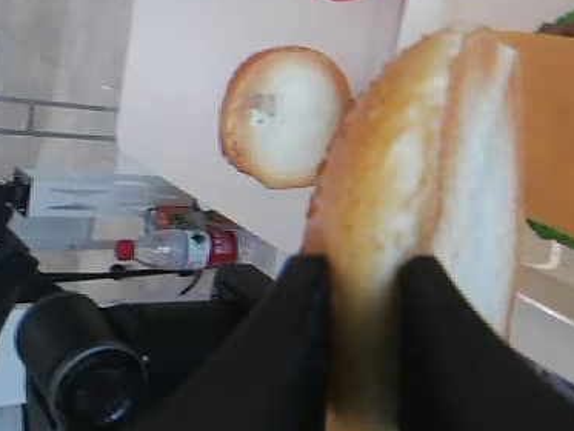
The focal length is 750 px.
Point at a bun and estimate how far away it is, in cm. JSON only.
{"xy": [423, 171], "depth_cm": 11.8}
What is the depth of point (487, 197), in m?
0.147
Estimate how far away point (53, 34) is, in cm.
388.0
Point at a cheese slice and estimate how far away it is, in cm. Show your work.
Position in the image: (573, 76)
Endpoints: (550, 227), (566, 38)
Apparent size = sqrt((566 - 550)^2 + (227 - 38)^2) = 190 px
Real size ≈ 8.3 cm
Distance from the camera = focal length * real size / apparent size = 750 * 8.3 / 190 = 32.8 cm
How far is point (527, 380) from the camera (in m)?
0.081
